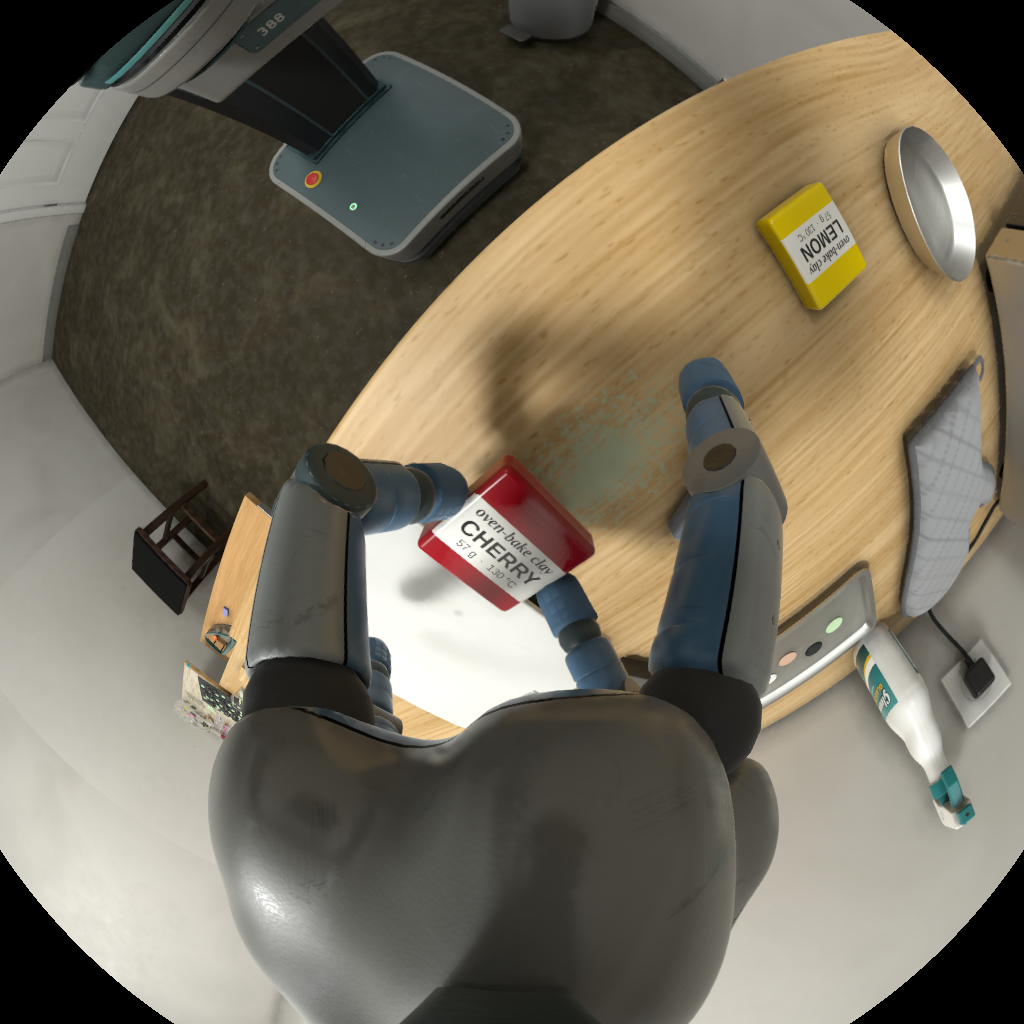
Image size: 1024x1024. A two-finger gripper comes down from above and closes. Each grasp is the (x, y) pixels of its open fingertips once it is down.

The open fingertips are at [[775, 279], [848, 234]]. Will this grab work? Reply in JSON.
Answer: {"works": true}

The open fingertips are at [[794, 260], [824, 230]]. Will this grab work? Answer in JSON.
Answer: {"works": false, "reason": "too_narrow"}

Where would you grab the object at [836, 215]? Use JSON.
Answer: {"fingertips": [[770, 183], [840, 303]]}

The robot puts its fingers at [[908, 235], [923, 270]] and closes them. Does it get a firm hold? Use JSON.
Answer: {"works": false, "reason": "too_narrow"}

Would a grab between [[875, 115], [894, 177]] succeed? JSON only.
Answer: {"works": false, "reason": "slips"}

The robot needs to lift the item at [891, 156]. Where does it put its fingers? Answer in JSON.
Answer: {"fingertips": [[866, 188], [908, 186]]}

